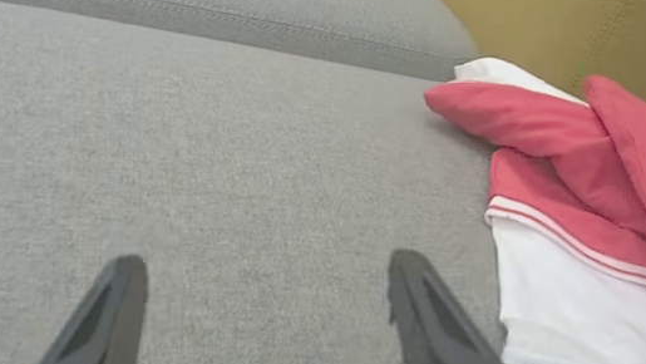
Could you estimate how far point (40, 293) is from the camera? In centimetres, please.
18.5 cm
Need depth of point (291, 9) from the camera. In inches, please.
23.0 in
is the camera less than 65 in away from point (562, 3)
yes
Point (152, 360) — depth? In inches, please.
7.1 in
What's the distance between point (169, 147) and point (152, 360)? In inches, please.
4.5 in
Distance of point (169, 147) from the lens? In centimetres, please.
26.9 cm
